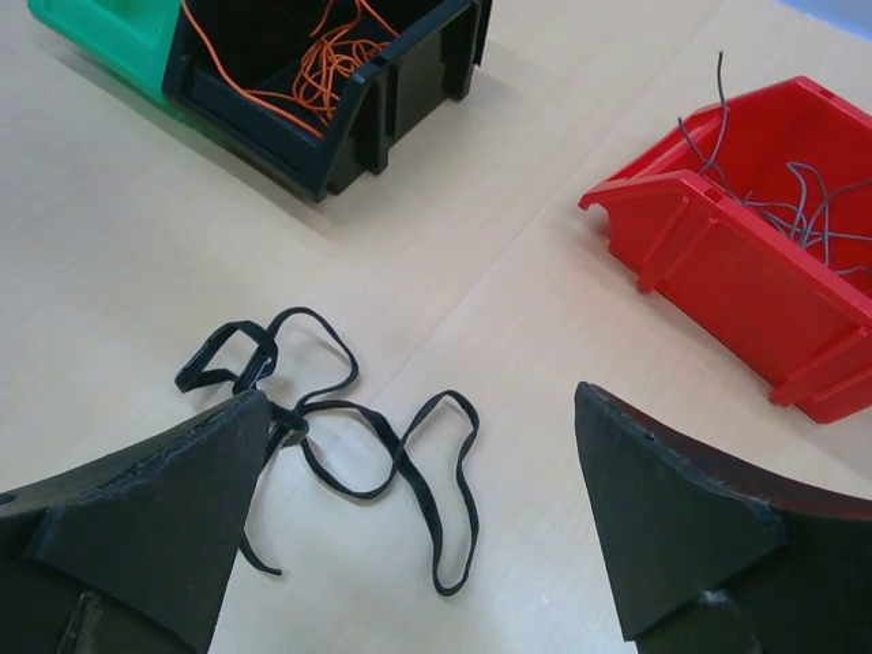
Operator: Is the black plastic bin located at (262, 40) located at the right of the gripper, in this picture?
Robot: No.
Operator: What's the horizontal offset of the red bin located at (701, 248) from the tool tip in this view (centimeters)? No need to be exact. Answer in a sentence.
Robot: Centering the tool tip on the red bin located at (701, 248) calls for a sideways translation of 13 cm right.
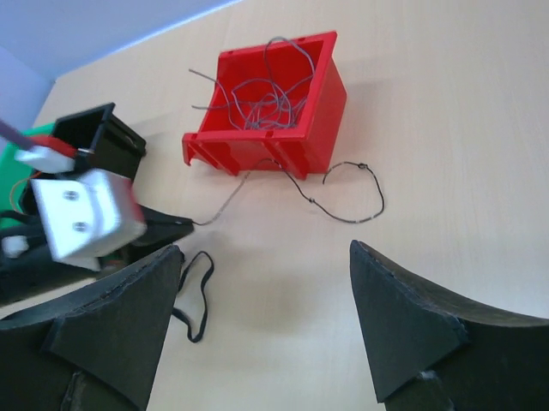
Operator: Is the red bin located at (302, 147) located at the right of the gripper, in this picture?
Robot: Yes.
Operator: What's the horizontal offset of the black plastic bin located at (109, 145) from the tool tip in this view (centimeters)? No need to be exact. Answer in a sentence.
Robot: Centering the tool tip on the black plastic bin located at (109, 145) calls for a sideways translation of 21 cm left.
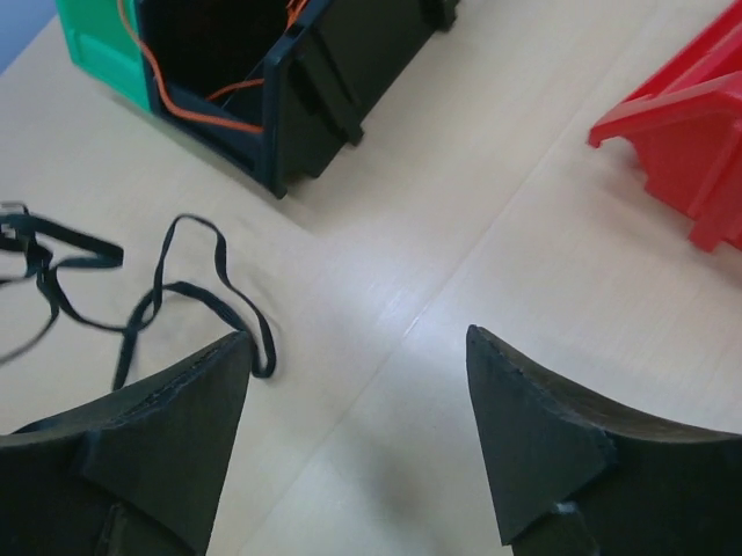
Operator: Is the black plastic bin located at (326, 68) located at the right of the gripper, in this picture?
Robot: No.
